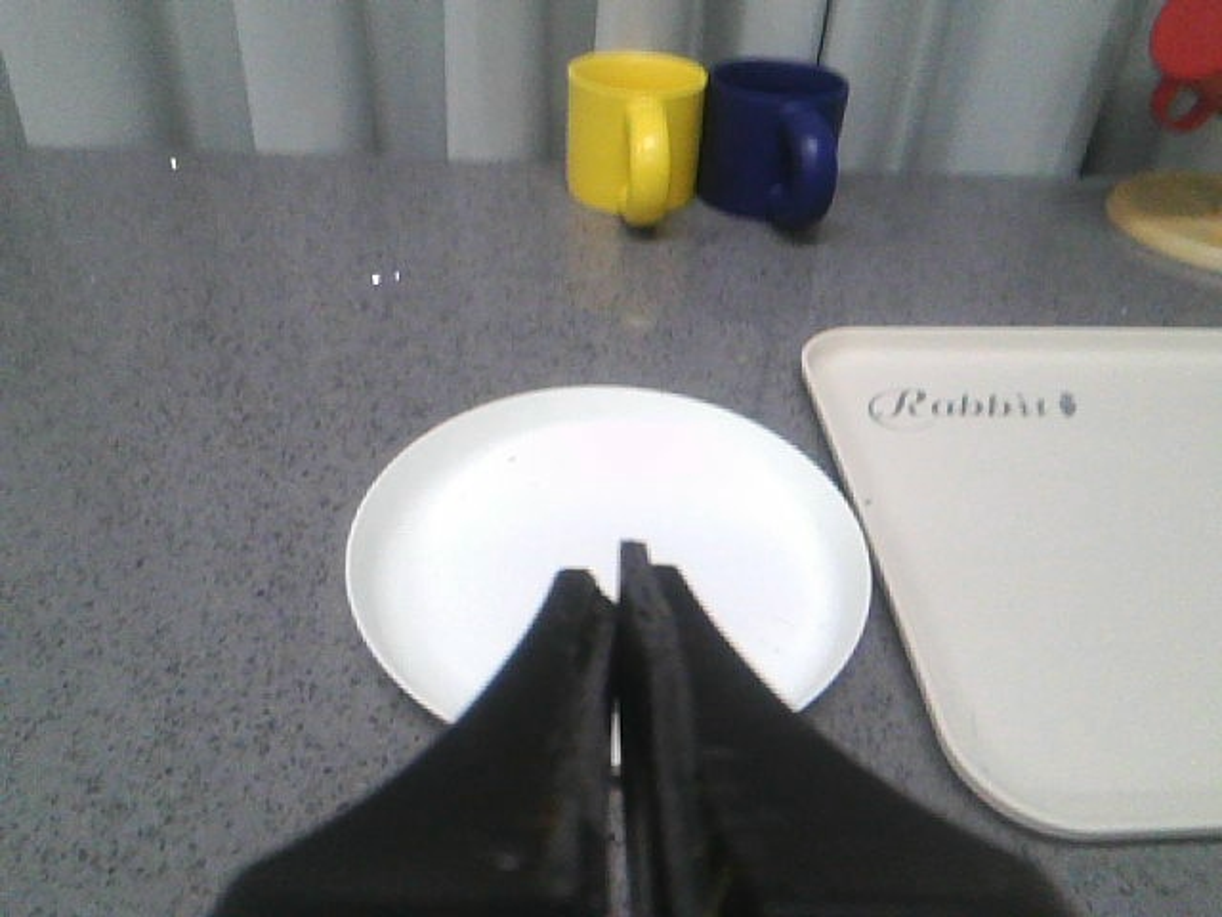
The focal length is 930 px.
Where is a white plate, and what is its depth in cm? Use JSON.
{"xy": [531, 486], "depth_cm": 38.5}
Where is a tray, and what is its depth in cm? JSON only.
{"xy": [1033, 469], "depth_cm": 40.1}
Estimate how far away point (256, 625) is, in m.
0.323
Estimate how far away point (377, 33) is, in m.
0.647
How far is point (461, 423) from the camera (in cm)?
38.9
